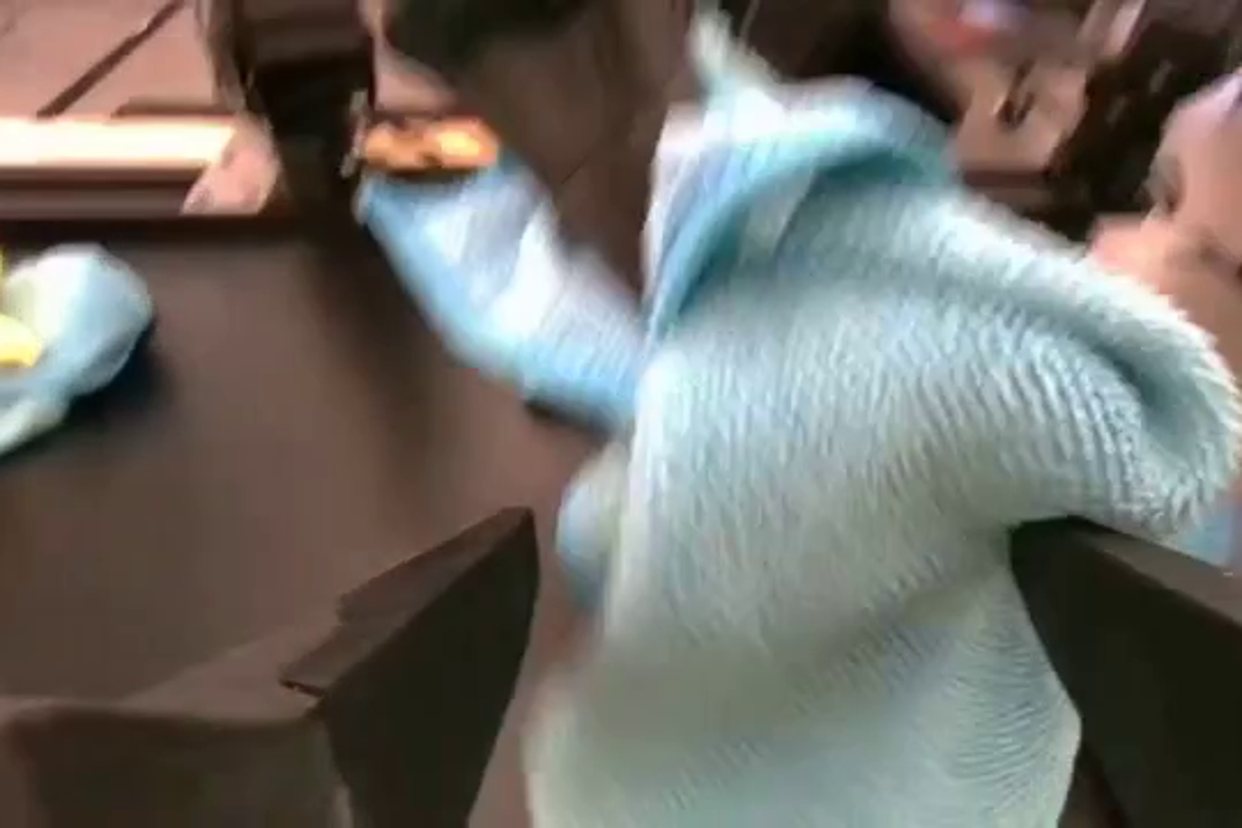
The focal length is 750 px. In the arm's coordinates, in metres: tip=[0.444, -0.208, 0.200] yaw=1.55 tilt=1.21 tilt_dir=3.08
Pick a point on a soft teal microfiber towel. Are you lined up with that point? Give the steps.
Soft teal microfiber towel: at (72, 290)
Spot straight below the gripper: (774, 551)
Offset right in the picture ≈ -0.326 m
Offset up in the picture ≈ 0.263 m
Picture right, in the arm's axes = (cos(yaw), sin(yaw)) = (cos(1.55), sin(1.55)) = (0.021, 1.000)
Picture up, in the arm's axes = (-sin(yaw), cos(yaw)) = (-1.000, 0.021)
Move = offset right * picture right + offset up * picture up = -0.326 * (0.021, 1.000) + 0.263 * (-1.000, 0.021) = (-0.270, -0.320) m
Goal = tip + move = (0.444, -0.208) + (-0.270, -0.320) = (0.174, -0.528) m
Distance to move = sqrt((-0.270)^2 + (-0.320)^2) = 0.419 m
Lined up (within 0.02 m)? 0.419 >= 0.02, so no
